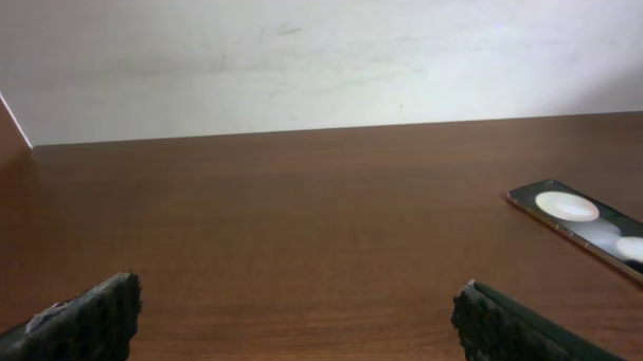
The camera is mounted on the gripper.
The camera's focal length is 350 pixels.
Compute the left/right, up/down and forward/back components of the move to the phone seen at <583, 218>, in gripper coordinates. Right 28.3 centimeters, down 11.9 centimeters and forward 22.2 centimeters.
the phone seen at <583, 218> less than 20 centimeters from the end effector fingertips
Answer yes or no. No.
